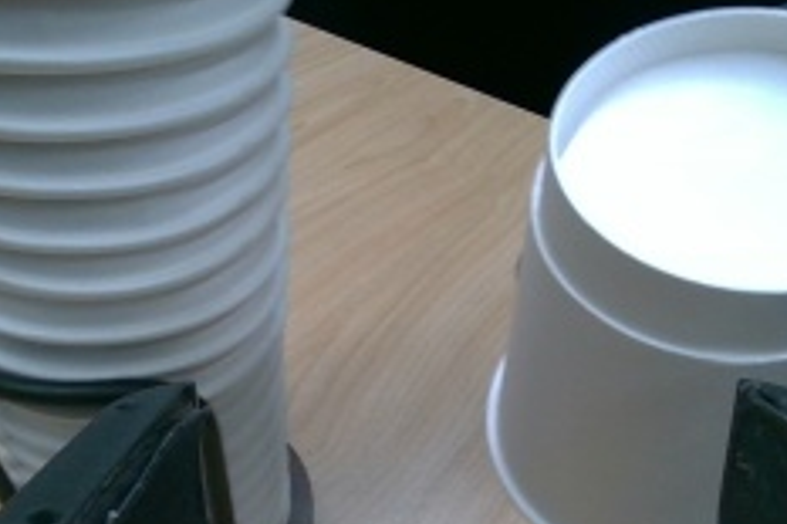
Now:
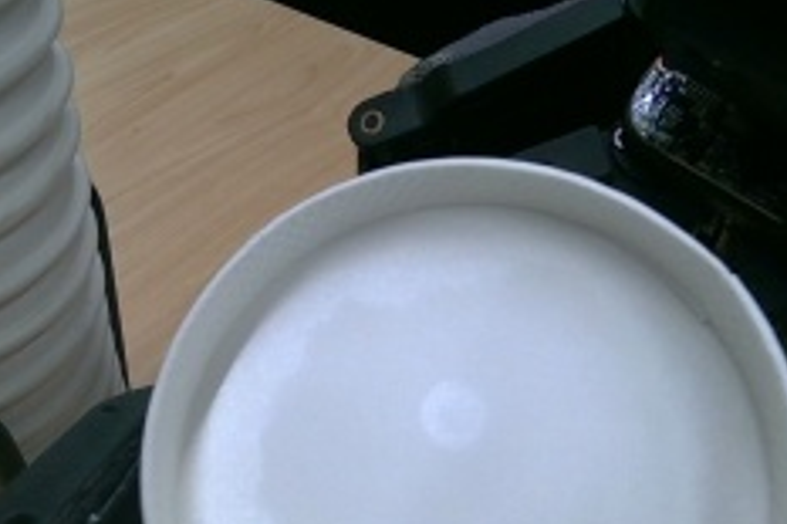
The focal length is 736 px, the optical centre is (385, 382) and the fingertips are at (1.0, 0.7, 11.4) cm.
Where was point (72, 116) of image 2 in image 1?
[283, 129]
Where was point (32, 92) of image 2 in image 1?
[268, 102]
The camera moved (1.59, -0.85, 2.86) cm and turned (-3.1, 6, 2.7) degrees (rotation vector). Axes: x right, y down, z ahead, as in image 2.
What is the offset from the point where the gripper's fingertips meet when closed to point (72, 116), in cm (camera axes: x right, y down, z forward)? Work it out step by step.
Match in image 1: (283, 129)
Lens distortion: small
Without the rotation = (283, 129) rotated by (3.1, -6, -2.7) degrees = (187, 85)
Disparity in x = 187 − 72 = 115 px
Pixels from centre = 187 − 385 = -198 px
Depth = (focal length × move right − pixels from centre × move ahead) / disparity = (736 × 1.59 − (-198) × 2.86) / 115 = (1170.24 − (-566.28)) / 115 = 1736.52 / 115 = 15.1 cm
Right of the camera = (x − centre x) × depth / focal length = (72 − 385) × 15.1 / 736 = -6.4 cm
Down from the camera = (y − centre y) × depth / focal length = (116 − 382) × 15.1 / 736 = -5.5 cm
Offset = (right, down, depth) − fingertips = (-6.4, -5.5, 15.1) − (1.0, 0.7, 11.4) = (-7.4, -6.2, 3.7) cm
Between the fingers? no
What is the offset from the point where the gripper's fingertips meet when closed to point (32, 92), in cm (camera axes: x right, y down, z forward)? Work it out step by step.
Match in image 1: (268, 102)
Lens distortion: small
Without the rotation = (268, 102) rotated by (3.1, -6, -2.7) degrees = (169, 56)
Disparity in x = 169 − 32 = 137 px
Pixels from centre = 169 − 385 = -216 px
Depth = (focal length × move right − pixels from centre × move ahead) / disparity = (736 × 1.59 − (-216) × 2.86) / 137 = (1170.24 − (-617.76)) / 137 = 1788 / 137 = 13.1 cm
Right of the camera = (x − centre x) × depth / focal length = (32 − 385) × 13.1 / 736 = -6.3 cm
Down from the camera = (y − centre y) × depth / focal length = (92 − 382) × 13.1 / 736 = -5.2 cm
Offset = (right, down, depth) − fingertips = (-6.3, -5.2, 13.1) − (1.0, 0.7, 11.4) = (-7.3, -5.9, 1.7) cm
Between the fingers? no
